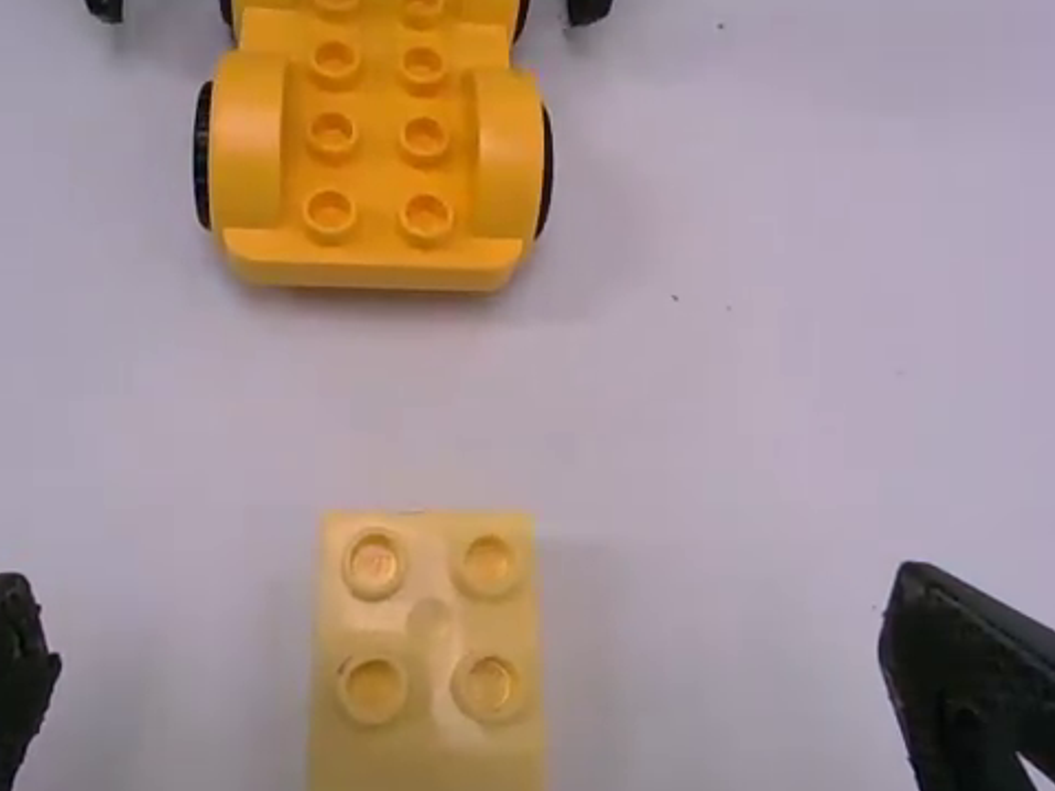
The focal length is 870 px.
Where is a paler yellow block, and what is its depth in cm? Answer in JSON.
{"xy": [423, 690], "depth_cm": 11.6}
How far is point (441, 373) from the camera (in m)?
0.16
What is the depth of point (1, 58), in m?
0.17
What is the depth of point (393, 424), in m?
0.15
